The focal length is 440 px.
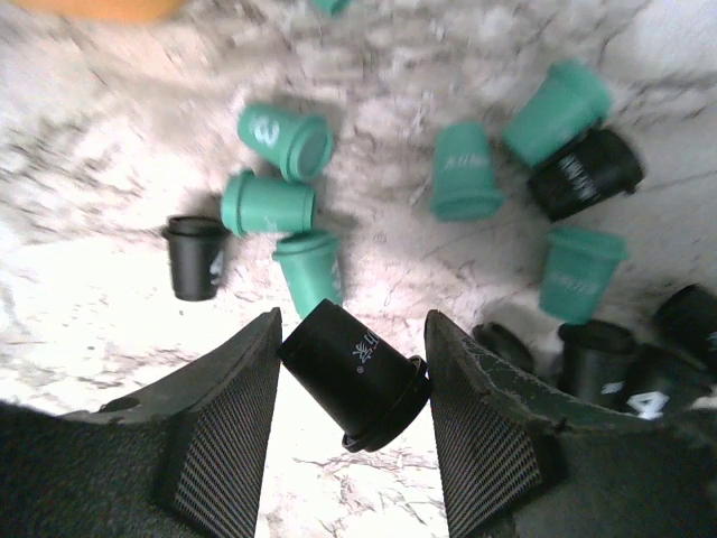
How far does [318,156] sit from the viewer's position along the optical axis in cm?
23.2

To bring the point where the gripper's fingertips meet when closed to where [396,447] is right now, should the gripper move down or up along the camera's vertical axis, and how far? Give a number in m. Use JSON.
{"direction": "down", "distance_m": 0.083}

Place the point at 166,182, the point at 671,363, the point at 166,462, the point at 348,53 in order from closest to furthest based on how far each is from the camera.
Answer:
the point at 166,462 → the point at 671,363 → the point at 348,53 → the point at 166,182

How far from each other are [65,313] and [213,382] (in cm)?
25.2

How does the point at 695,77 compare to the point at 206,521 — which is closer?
the point at 206,521

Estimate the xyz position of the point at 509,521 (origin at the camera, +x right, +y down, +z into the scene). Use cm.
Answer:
(2.4, 4.1, 7.2)

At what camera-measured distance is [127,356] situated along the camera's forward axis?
0.906ft

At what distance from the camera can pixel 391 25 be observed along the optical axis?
9.17 inches

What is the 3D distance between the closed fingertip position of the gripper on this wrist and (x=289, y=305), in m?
0.112

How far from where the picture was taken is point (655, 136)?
0.217 metres

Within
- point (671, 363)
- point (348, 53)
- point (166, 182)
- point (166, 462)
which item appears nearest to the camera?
point (166, 462)

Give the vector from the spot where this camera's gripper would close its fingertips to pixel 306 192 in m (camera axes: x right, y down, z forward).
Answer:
(-0.022, -0.059, 0.077)

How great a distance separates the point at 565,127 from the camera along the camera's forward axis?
0.652 ft

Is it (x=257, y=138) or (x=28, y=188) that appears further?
(x=28, y=188)

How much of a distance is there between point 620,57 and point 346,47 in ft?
0.456

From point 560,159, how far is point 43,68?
0.306 metres

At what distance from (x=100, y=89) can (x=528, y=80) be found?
0.248 meters

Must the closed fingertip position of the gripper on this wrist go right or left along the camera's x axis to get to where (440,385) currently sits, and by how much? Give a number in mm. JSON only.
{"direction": "right", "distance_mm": 27}

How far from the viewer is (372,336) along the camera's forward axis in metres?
0.139

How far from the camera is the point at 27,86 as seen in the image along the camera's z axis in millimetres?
273

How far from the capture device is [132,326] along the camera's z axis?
273mm

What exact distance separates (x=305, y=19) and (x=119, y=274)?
18.7 cm

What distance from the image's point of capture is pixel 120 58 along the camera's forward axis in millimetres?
260

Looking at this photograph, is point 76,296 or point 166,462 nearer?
point 166,462

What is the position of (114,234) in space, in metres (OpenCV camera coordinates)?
(-0.152, -0.023, 0.271)

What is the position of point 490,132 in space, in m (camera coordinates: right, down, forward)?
(0.068, -0.072, 0.229)

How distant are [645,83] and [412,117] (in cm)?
11.6
